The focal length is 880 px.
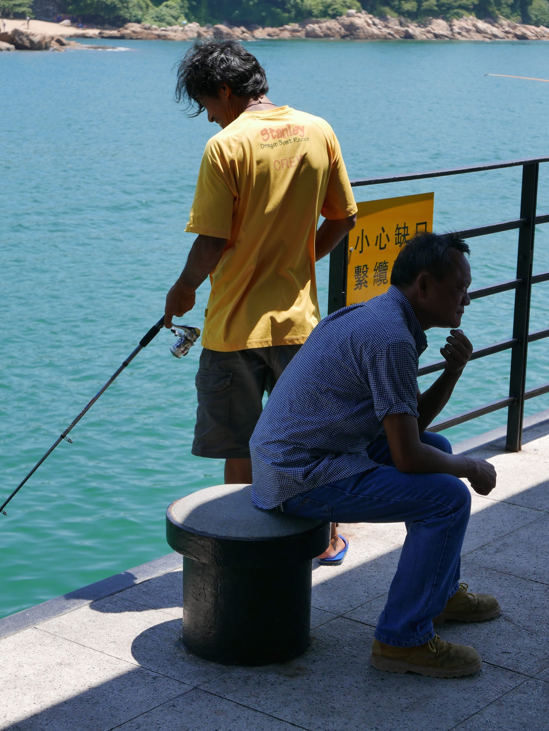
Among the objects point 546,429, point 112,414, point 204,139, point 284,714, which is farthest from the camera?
point 204,139

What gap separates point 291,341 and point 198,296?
11.7 meters

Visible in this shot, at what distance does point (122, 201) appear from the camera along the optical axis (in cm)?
2369

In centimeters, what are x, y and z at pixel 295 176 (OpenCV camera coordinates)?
(7, -62, 288)

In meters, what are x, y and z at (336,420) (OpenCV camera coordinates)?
(0.17, 0.15, 2.43)

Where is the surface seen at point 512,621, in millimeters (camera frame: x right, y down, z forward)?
(772, 830, 2861)

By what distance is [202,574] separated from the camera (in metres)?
2.52

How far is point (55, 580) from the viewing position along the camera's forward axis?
5480 millimetres

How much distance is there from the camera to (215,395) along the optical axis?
3.00m

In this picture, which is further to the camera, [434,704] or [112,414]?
[112,414]

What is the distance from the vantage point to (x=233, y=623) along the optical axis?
2.53 meters

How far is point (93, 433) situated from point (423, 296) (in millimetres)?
6660

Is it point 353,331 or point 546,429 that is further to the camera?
point 546,429

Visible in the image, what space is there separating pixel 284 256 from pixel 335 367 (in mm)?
663

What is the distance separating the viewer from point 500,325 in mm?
12219

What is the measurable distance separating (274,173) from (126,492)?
15.4ft

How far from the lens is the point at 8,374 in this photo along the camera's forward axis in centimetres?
1055

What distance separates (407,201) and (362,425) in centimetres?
151

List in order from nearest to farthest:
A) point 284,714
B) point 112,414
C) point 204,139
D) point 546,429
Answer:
point 284,714 → point 546,429 → point 112,414 → point 204,139

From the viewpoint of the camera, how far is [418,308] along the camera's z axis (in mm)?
2436

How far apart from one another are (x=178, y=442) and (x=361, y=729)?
6.10 metres

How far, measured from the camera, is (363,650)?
8.80ft

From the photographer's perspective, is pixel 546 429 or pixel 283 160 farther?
pixel 546 429
